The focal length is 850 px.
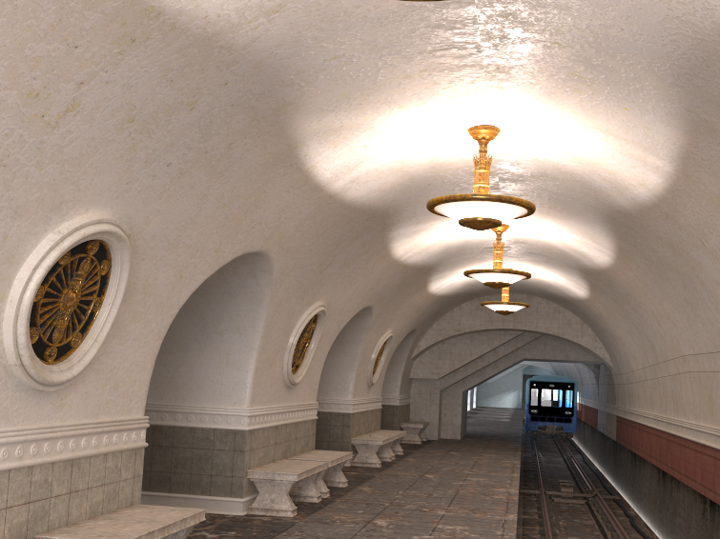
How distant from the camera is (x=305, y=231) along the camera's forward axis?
9129 millimetres

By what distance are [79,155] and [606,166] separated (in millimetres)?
5021

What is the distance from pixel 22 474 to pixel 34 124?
7.61ft

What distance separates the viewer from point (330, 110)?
22.2 feet

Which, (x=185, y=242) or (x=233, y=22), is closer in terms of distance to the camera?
(x=233, y=22)

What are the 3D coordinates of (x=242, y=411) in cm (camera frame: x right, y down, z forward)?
(-136, 166, 986)

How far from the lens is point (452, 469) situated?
1563 centimetres

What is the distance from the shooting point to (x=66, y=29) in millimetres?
4252

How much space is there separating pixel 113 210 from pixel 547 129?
12.9ft

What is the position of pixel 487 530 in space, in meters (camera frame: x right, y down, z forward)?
(1.43, 2.93, 9.32)

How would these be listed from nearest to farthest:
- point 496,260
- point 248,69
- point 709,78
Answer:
point 709,78 → point 248,69 → point 496,260

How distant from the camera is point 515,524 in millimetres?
9836

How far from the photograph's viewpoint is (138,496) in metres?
7.13

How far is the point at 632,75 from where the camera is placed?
5785 mm

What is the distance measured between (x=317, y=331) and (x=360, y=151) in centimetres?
453

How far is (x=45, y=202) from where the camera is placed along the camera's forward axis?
5.07 m

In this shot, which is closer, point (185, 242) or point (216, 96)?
point (216, 96)

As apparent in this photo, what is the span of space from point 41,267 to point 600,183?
5.75 m

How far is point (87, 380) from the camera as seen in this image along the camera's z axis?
624cm

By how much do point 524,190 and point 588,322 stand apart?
11.2m

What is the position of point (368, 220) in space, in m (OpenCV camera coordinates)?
(0.11, -0.59, 10.26)

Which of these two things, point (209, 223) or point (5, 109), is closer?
point (5, 109)

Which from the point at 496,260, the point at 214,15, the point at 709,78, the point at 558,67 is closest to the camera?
the point at 214,15
